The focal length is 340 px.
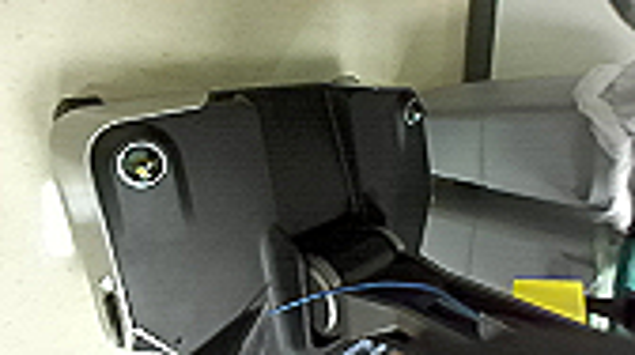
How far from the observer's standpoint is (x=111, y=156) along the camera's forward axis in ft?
1.291

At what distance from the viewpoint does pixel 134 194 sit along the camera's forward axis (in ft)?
1.368

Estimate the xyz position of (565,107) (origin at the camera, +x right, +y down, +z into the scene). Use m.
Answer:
(0.527, -0.149, 0.731)

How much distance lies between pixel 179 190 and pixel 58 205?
325 millimetres

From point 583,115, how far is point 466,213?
1.333ft

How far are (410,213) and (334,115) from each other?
275 millimetres

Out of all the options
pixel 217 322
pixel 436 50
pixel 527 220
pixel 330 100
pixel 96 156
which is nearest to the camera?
pixel 96 156

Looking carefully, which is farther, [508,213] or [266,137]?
[508,213]

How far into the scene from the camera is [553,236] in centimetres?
81.4

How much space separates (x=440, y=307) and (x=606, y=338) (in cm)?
24.3

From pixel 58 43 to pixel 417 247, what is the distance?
78.8 cm

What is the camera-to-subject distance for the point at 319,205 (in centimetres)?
62.5

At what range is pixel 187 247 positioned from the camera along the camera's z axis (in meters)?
0.459

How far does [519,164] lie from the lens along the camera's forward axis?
2.711 feet

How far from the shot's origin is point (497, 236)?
92.8 centimetres

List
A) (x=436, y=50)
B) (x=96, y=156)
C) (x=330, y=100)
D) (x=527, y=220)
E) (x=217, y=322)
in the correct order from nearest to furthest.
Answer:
(x=96, y=156)
(x=217, y=322)
(x=330, y=100)
(x=527, y=220)
(x=436, y=50)

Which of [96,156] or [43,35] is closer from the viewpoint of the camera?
[96,156]

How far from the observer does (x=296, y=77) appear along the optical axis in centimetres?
89.9

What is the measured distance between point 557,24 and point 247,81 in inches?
44.60

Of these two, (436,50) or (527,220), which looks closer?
(527,220)

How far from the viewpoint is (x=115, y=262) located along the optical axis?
0.408 metres

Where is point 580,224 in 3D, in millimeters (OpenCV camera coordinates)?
(597, 107, 779)

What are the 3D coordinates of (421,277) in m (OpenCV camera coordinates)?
(0.153, 0.148, 0.505)
